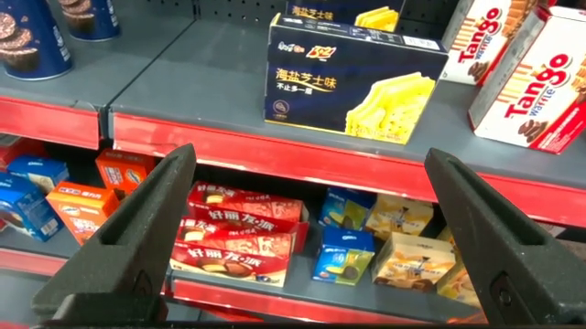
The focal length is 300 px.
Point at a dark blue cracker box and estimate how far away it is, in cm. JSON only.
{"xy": [346, 250], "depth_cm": 47.7}
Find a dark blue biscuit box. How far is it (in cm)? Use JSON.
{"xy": [352, 76], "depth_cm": 24.7}
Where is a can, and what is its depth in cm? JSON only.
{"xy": [90, 15], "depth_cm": 35.4}
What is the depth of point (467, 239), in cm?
9.4
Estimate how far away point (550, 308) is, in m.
0.063
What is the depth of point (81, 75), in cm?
32.0
